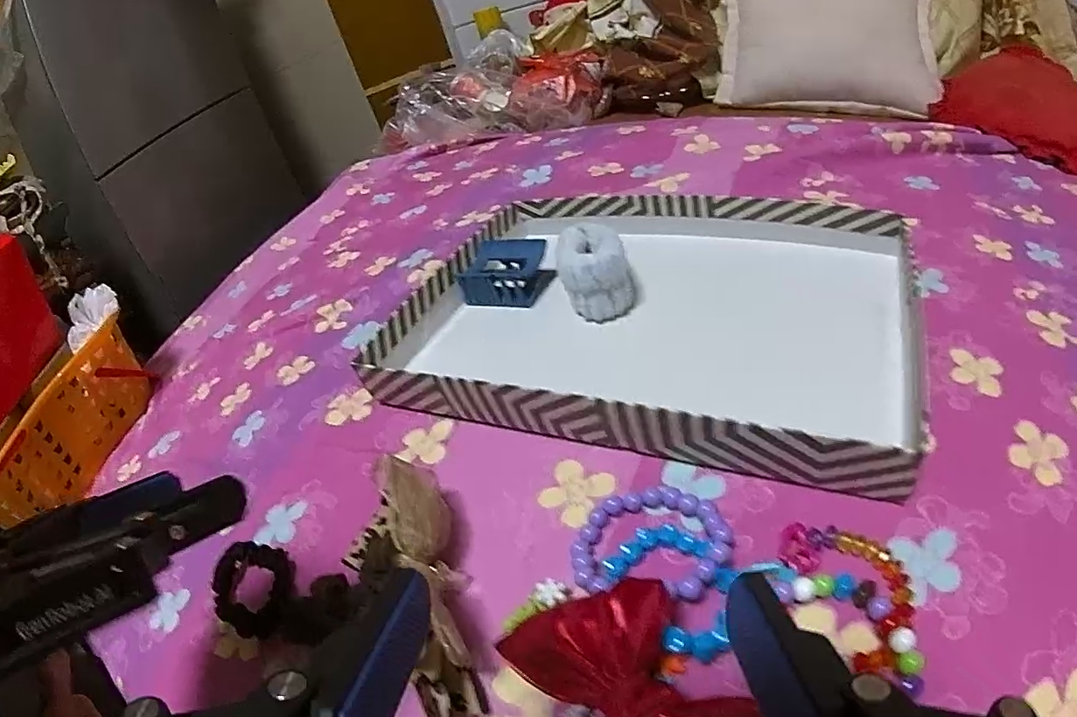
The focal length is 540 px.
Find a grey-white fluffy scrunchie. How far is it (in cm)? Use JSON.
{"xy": [596, 274], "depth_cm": 32.0}
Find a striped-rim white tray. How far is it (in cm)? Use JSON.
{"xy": [642, 428], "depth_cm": 24.6}
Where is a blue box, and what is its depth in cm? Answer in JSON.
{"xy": [507, 272], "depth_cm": 39.3}
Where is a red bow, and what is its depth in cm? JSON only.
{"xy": [651, 699], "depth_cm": 16.1}
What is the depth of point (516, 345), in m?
0.356
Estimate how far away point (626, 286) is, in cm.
33.6
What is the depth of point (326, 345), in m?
0.441
